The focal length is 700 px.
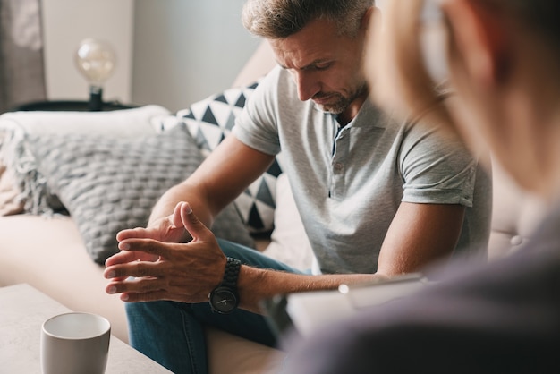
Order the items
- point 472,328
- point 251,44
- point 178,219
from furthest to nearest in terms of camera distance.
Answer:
1. point 251,44
2. point 178,219
3. point 472,328

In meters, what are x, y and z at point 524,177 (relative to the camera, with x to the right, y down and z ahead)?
(0.17, -0.01, 0.50)

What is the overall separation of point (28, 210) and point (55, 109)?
77 cm

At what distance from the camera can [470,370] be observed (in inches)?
17.1

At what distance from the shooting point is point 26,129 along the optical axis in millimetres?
2014

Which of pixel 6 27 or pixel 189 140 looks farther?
pixel 6 27

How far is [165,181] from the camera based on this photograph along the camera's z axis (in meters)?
1.89

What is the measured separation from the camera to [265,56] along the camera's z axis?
2330mm

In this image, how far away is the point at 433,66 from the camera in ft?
1.77

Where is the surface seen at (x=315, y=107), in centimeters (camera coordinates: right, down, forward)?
(8, -17, 151)

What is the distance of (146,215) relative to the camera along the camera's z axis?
1.79 meters

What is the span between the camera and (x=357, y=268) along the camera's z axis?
1.45 m

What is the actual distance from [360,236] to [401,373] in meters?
0.97

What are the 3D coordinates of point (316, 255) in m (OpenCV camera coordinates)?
(0.08, 0.15, 1.52)

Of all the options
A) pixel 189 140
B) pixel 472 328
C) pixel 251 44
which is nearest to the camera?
pixel 472 328

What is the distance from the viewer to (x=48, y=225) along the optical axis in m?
1.90

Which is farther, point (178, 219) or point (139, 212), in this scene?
point (139, 212)

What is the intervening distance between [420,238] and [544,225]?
31.3 inches

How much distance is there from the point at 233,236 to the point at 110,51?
1147mm

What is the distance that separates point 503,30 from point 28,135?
1767 mm

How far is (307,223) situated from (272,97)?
11.4 inches

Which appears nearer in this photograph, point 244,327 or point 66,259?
point 244,327

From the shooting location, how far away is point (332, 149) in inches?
57.1
